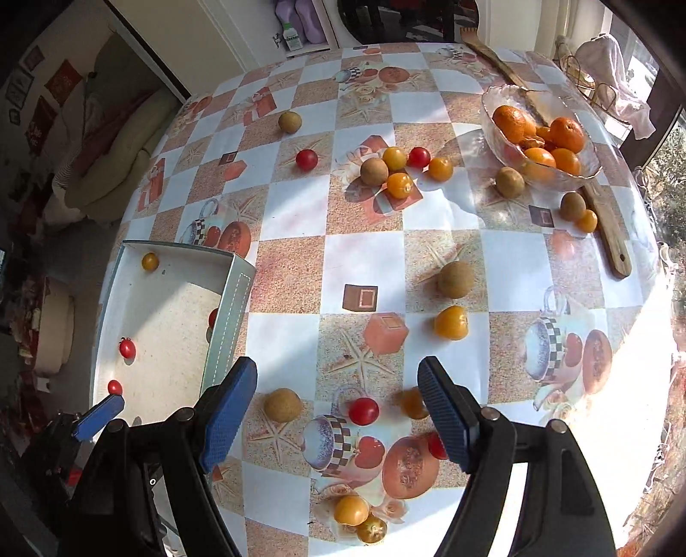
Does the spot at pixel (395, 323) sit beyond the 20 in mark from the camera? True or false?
false
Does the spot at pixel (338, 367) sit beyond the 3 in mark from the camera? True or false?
true
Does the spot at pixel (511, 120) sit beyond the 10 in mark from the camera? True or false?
false
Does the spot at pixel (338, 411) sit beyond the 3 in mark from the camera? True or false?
true
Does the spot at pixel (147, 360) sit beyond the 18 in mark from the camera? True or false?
false
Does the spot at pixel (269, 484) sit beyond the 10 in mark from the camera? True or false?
false
